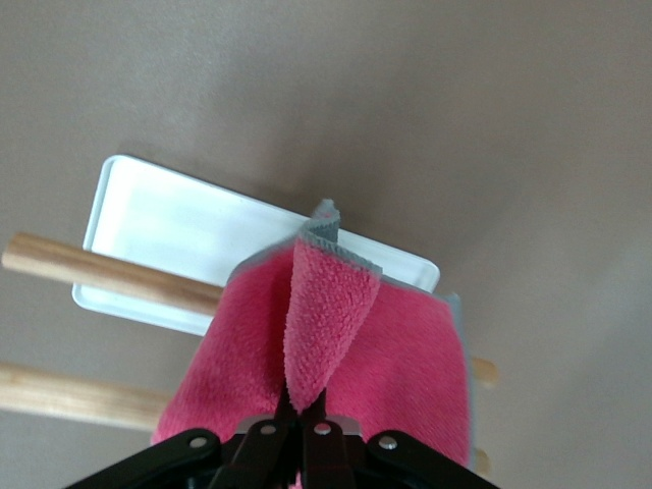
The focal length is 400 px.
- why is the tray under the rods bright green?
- it's not green, it's white
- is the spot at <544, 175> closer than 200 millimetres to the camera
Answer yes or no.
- no
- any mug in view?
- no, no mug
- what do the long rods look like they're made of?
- wood
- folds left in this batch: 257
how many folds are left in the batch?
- 257 folds
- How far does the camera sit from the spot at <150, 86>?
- Somewhere near 233 millimetres.
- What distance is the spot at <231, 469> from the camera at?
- The depth is 92 millimetres.
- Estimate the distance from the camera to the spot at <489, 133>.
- About 283 millimetres.
